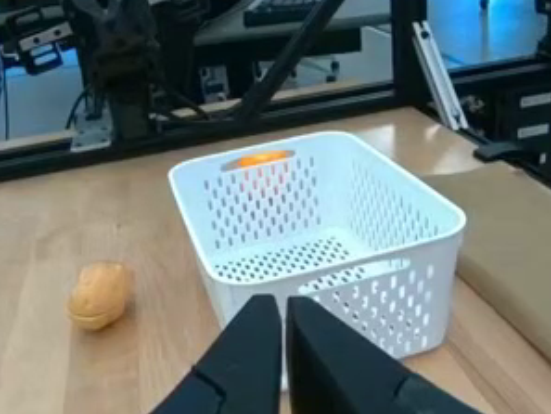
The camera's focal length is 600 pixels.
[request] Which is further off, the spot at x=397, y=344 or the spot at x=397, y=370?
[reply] spot at x=397, y=344
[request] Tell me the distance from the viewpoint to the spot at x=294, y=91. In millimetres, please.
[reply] 911
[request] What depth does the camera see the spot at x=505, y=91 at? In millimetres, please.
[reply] 840
